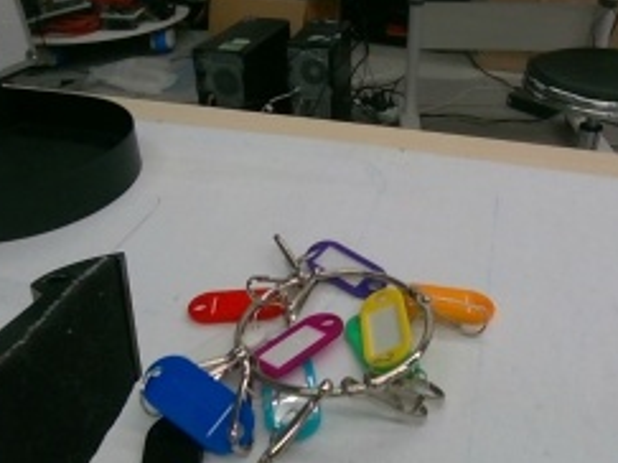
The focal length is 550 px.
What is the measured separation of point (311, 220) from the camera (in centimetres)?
33.0

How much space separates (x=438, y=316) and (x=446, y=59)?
2.54 m

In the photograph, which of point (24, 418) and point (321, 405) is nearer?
point (24, 418)

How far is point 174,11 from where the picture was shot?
123.76 inches

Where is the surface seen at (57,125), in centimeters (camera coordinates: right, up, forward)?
(-19.6, 8.2, 44.6)

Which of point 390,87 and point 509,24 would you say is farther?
point 390,87

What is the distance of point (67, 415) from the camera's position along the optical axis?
7.3 cm

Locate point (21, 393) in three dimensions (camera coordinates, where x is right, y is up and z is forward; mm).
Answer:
(-33, -19, 64)

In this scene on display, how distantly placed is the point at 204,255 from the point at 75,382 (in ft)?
0.77

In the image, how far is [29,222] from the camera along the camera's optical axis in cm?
32.3

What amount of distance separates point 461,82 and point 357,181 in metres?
2.14

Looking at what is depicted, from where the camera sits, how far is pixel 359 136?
475 mm

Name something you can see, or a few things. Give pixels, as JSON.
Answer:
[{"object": "metal ring", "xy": [331, 329]}]

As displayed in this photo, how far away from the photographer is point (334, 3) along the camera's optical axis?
8.919 feet

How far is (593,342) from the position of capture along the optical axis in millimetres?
241

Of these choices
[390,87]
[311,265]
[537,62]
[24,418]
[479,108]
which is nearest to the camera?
[24,418]

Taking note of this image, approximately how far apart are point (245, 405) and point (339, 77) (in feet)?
5.82

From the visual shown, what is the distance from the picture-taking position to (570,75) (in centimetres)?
109.9
